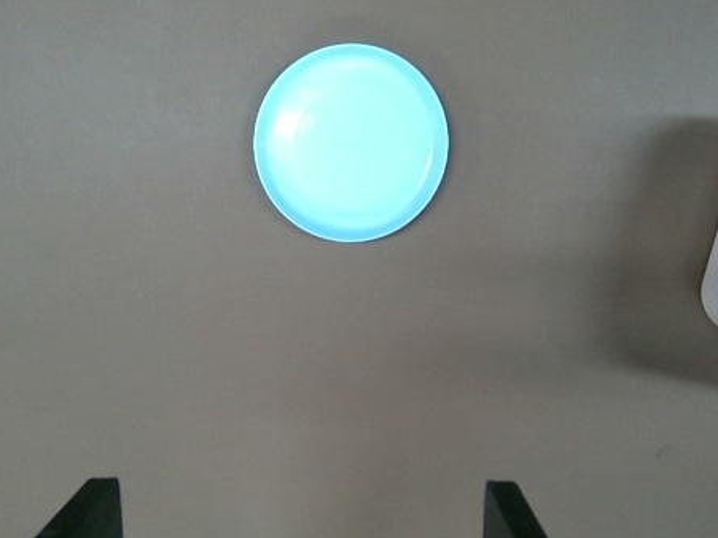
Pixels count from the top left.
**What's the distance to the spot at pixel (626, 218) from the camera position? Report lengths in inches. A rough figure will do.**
roughly 24 in

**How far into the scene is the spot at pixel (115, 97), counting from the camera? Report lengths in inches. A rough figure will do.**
roughly 24 in

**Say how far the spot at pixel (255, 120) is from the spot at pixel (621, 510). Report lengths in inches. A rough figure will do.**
roughly 22 in

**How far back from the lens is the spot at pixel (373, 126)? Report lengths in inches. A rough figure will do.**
roughly 23 in

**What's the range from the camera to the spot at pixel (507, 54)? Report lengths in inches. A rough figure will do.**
roughly 23 in

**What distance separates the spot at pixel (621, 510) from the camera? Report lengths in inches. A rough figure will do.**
roughly 26 in

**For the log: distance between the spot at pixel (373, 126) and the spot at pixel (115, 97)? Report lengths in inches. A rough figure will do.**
roughly 10 in

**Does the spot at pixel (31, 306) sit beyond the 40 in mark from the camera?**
no

